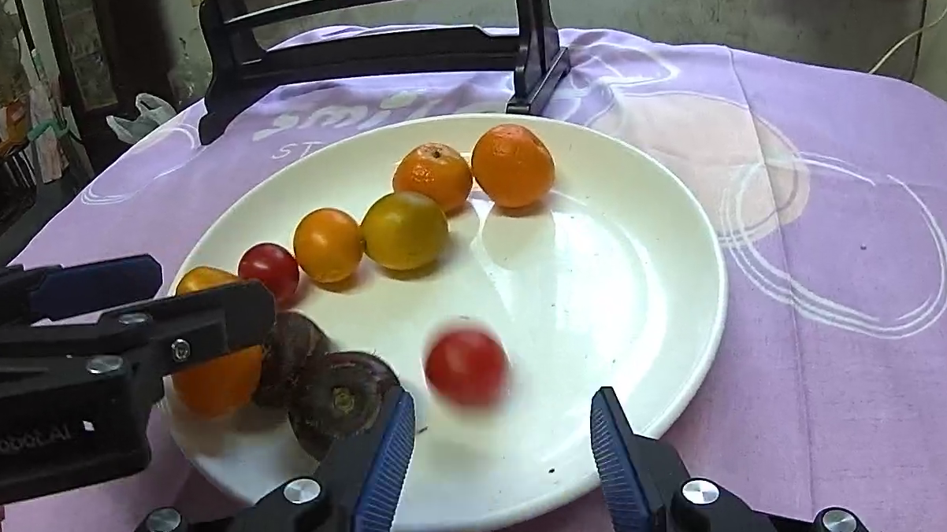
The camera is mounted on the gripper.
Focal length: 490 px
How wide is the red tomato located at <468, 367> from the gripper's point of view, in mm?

29 mm.

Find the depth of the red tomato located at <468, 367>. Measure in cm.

16.3 cm.

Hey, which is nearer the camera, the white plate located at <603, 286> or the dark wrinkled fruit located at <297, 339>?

The dark wrinkled fruit.

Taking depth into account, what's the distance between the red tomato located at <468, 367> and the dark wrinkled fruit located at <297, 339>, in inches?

2.8 in.

